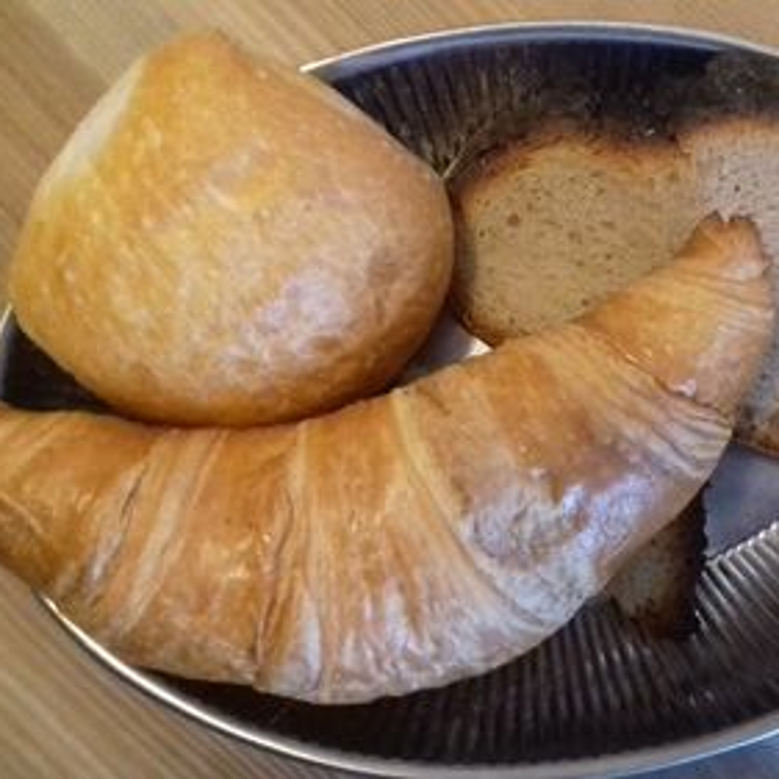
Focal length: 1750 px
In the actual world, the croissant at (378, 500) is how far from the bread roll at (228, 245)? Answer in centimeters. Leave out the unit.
6.0

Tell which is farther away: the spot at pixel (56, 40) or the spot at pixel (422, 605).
spot at pixel (56, 40)

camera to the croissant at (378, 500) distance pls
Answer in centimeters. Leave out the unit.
34.8

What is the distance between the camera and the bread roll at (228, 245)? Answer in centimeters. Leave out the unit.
35.3

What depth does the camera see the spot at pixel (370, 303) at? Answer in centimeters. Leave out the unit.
36.7

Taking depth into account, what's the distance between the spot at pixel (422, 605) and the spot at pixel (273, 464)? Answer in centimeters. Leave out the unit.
4.2

